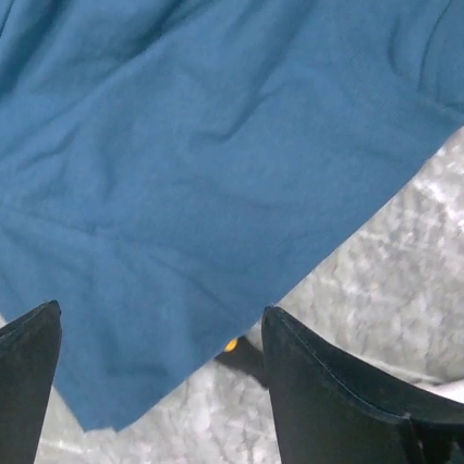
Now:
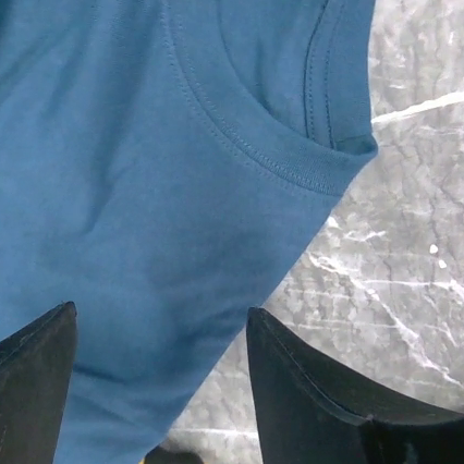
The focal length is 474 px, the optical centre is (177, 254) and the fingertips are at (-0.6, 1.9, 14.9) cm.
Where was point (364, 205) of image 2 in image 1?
out of view
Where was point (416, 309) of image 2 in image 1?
out of view
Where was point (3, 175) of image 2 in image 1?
[183, 72]
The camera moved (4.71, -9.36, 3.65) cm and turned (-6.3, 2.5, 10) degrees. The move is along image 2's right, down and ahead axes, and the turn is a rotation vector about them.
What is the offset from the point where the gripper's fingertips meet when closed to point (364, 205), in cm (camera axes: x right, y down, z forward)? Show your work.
Match in image 1: out of view, so can't triangulate
Estimated depth ~ 21.7 cm
Right of the camera = (x - centre x) * depth / focal length = (364 - 177) * 21.7 / 474 = 8.6 cm
Down from the camera = (y - centre y) * depth / focal length = (205 - 254) * 21.7 / 474 = -2.2 cm
Offset = (right, down, depth) - fingertips = (8.6, -2.2, 21.7) - (-0.6, 1.9, 14.9) = (9.2, -4.1, 6.8) cm
Between the fingers? no
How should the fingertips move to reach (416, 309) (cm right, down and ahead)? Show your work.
Match in image 1: out of view, so can't triangulate
Estimated depth ~ 24.3 cm
Right of the camera = (x - centre x) * depth / focal length = (416 - 177) * 24.3 / 474 = 12.3 cm
Down from the camera = (y - centre y) * depth / focal length = (309 - 254) * 24.3 / 474 = 2.8 cm
Offset = (right, down, depth) - fingertips = (12.3, 2.8, 24.3) - (-0.6, 1.9, 14.9) = (12.9, 0.9, 9.4) cm
Between the fingers? no
